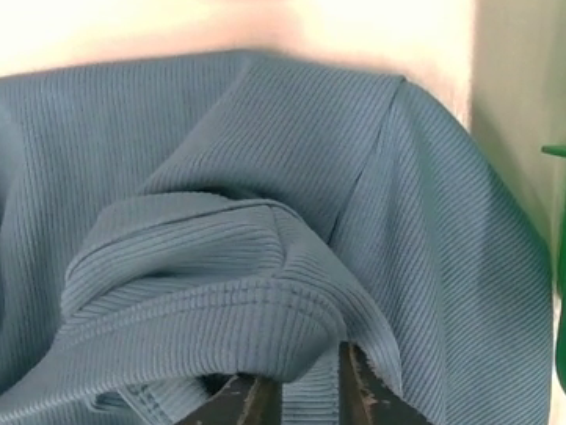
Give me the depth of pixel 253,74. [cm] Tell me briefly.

The camera sees pixel 253,74 at a depth of 17 centimeters.

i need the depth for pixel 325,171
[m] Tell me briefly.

Along the camera's viewing axis, pixel 325,171 is 0.16 meters out.

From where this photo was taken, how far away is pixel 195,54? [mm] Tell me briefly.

Measured from the camera, pixel 195,54 is 184 millimeters away.

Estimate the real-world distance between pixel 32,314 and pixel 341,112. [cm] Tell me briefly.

Pixel 32,314 and pixel 341,112 are 11 centimeters apart.

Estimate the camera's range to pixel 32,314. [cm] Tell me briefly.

Pixel 32,314 lies at roughly 18 centimeters from the camera.

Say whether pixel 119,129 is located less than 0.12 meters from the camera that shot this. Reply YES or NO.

NO

